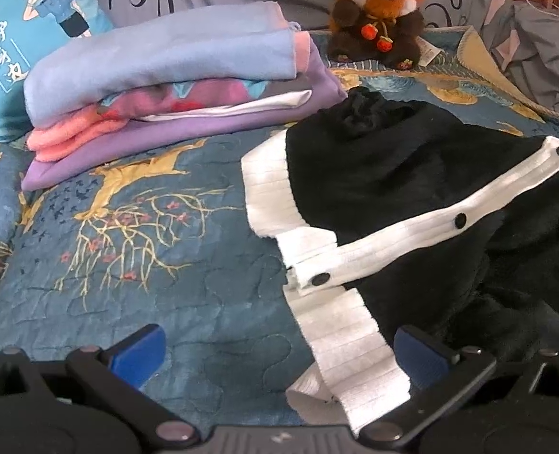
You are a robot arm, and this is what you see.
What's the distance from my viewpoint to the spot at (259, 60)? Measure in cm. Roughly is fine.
33 cm
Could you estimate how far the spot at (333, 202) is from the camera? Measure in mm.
254 mm
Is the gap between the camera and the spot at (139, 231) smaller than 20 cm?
No
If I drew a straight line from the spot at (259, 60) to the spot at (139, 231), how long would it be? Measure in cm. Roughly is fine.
20 cm
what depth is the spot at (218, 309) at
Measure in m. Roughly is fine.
0.22 m
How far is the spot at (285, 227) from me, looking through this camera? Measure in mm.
247 mm
